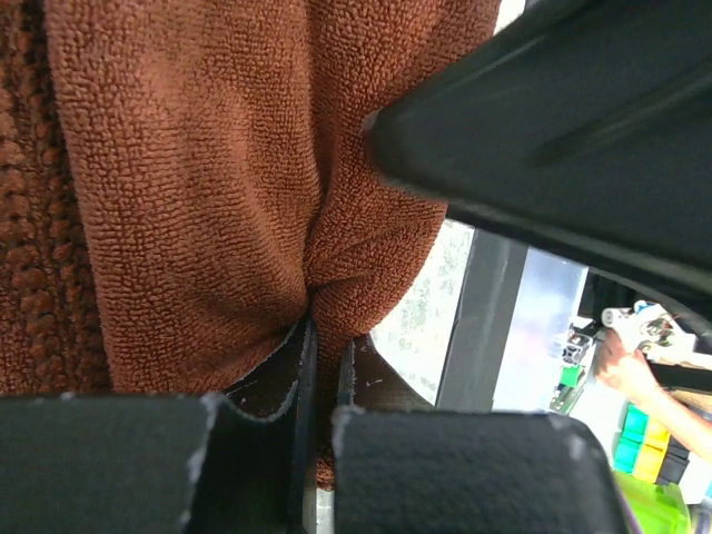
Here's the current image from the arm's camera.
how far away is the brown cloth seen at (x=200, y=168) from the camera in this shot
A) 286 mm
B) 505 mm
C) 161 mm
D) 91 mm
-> D) 91 mm
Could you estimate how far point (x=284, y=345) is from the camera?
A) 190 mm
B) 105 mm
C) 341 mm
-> B) 105 mm
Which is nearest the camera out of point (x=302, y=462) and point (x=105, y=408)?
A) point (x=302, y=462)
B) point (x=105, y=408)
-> B) point (x=105, y=408)
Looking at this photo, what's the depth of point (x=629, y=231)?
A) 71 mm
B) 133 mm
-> A) 71 mm
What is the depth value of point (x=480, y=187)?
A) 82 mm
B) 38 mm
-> A) 82 mm
